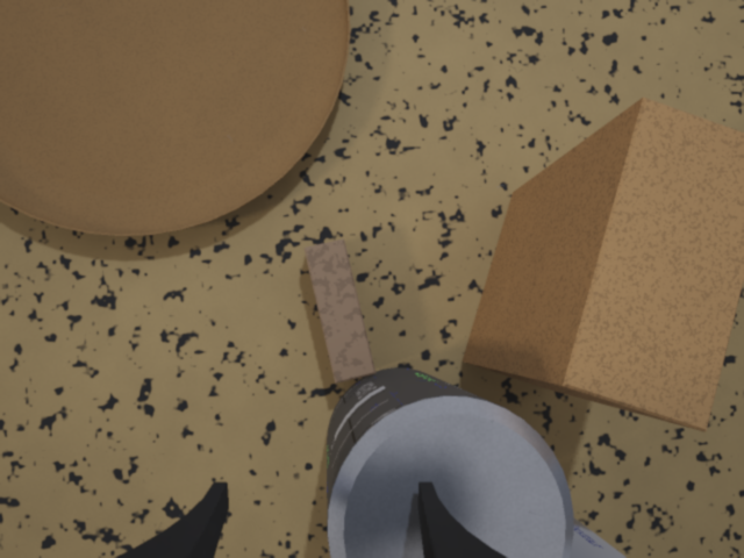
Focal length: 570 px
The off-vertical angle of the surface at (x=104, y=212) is 69°.
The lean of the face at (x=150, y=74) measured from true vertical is 90°.
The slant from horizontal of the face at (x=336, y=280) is 0°.
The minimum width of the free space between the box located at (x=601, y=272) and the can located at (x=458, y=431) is 0.014 metres.
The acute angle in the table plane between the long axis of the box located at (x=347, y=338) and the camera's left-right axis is 77°.
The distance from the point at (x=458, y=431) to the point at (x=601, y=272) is 0.060 metres.
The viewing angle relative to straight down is 7°.
